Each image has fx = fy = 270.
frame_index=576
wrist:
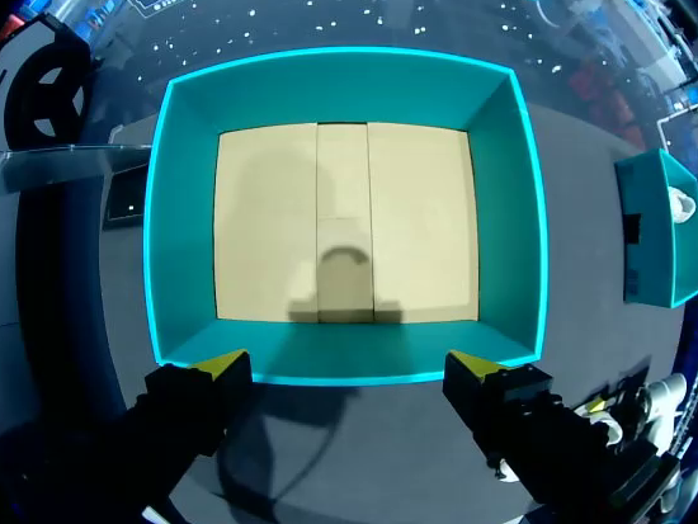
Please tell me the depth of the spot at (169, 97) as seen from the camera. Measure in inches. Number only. 7.6
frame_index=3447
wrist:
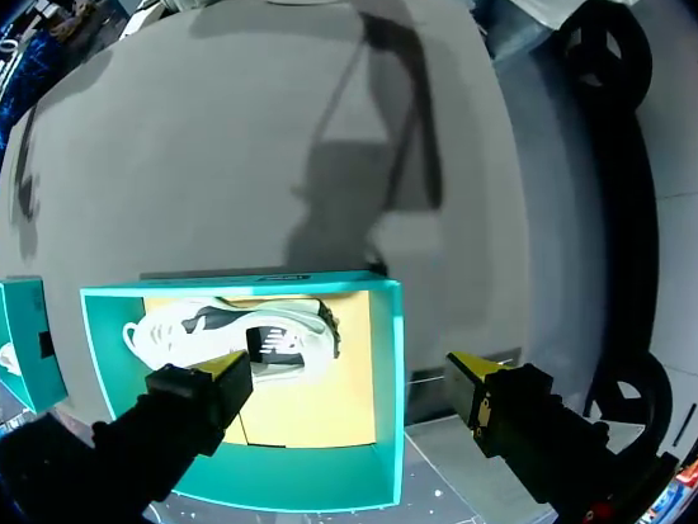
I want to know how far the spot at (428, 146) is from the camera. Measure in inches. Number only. 14.6
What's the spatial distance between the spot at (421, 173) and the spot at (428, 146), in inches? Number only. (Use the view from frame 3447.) 1.9
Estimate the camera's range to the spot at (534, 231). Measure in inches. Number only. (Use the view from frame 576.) 8.0
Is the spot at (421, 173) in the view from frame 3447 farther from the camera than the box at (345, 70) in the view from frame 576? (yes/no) Yes
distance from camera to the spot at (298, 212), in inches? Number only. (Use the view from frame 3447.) 14.1
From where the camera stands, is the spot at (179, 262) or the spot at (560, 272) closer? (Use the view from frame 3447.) spot at (179, 262)
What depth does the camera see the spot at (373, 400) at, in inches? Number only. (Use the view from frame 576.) 13.4
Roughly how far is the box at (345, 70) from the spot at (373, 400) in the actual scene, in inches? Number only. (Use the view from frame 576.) 15.9
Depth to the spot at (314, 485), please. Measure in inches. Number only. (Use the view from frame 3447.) 10.8
